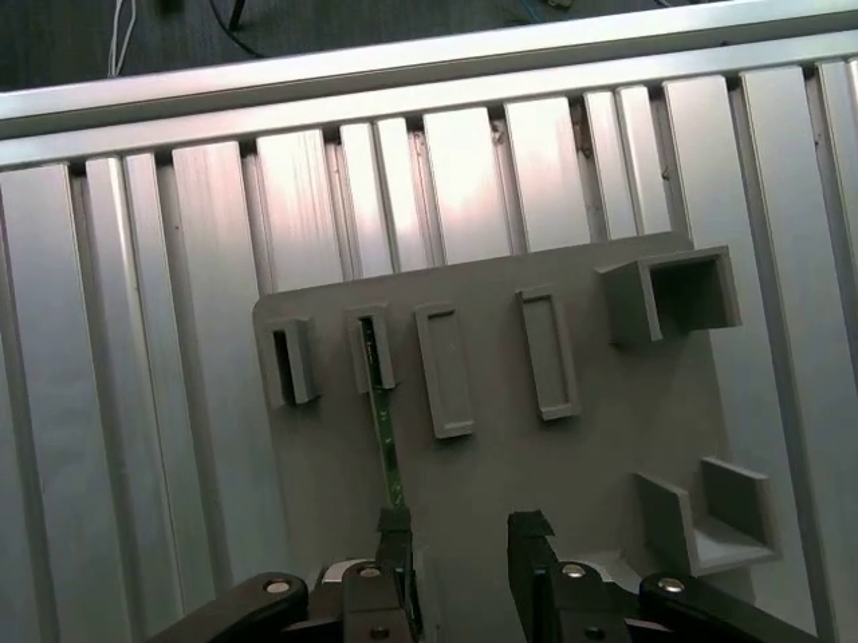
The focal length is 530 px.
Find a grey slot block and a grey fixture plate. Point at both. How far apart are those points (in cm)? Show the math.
Grey slot block: at (550, 347), depth ≈ 23.4 cm
Grey fixture plate: at (636, 409), depth ≈ 24.4 cm
Difference in the image plane ≈ 5.1 cm
Depth difference = 24.4 - 23.4 = 1.0 cm
Distance = sqrt(difference in the image plane^2 + depth difference^2) = sqrt(5.1^2 + 1.0^2) = 5.2 cm
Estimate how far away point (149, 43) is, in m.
1.078
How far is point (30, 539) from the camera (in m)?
0.239
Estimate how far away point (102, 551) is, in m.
0.240
